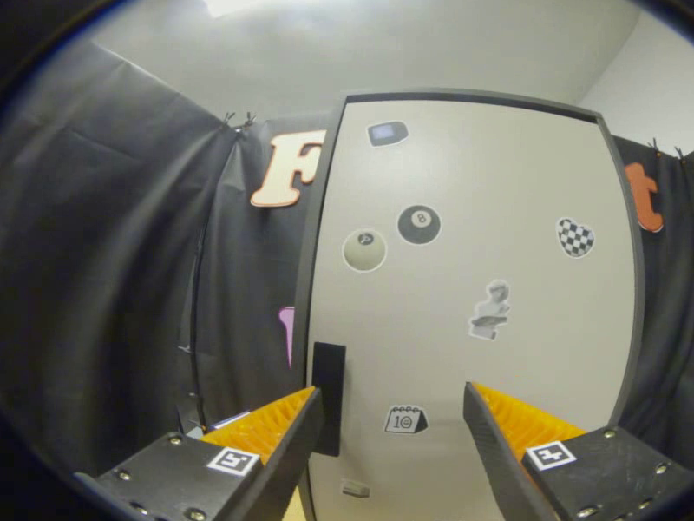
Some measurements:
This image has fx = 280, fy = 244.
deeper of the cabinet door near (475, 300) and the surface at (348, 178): the surface at (348, 178)
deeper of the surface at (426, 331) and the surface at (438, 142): the surface at (438, 142)
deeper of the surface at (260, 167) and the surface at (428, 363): the surface at (260, 167)
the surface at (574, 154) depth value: 23.2 centimetres
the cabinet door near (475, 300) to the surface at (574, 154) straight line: 24.2 centimetres
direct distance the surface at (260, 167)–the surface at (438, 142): 76.0 centimetres
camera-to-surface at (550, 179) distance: 23.4 centimetres
